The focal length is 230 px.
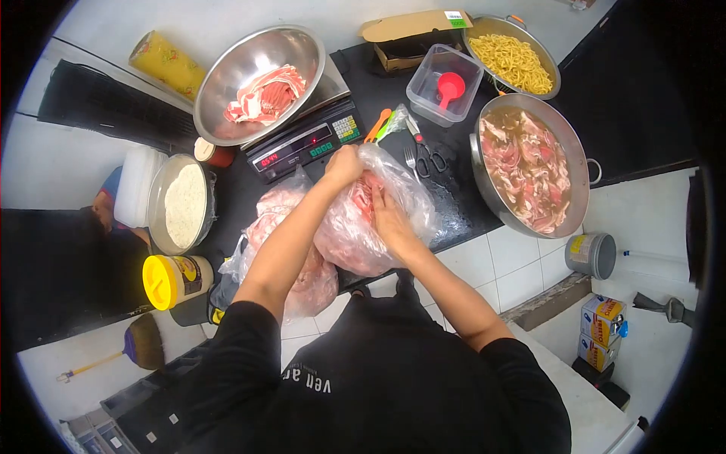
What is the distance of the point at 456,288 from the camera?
34.0cm

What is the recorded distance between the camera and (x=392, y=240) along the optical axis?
0.397 m

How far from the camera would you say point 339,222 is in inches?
16.78

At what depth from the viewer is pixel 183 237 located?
68.1 centimetres

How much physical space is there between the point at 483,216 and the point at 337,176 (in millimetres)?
455

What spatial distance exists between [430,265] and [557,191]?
487 mm

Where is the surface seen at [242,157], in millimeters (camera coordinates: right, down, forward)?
(-366, -245, 689)

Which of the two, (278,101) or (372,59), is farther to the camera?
(372,59)

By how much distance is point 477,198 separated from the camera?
591 mm

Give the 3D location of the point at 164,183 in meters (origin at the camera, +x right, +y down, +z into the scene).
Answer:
(-0.721, -0.182, 0.664)

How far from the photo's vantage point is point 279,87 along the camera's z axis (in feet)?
1.609

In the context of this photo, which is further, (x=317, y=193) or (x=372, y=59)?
(x=372, y=59)

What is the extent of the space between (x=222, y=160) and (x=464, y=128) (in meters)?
0.765

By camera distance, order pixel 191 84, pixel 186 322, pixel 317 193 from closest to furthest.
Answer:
pixel 317 193 → pixel 191 84 → pixel 186 322

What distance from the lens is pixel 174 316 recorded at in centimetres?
71.1

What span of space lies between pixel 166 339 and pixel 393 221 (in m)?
1.889

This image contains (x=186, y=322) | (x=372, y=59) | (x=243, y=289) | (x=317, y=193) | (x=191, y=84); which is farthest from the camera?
(x=186, y=322)

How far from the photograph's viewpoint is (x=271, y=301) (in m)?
0.308

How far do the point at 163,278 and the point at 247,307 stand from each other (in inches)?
17.83

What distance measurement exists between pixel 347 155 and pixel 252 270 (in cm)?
25.1

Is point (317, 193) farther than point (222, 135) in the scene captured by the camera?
No

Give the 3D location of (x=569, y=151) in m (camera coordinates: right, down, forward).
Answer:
(0.648, -0.234, 0.427)

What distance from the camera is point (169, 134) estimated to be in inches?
18.16
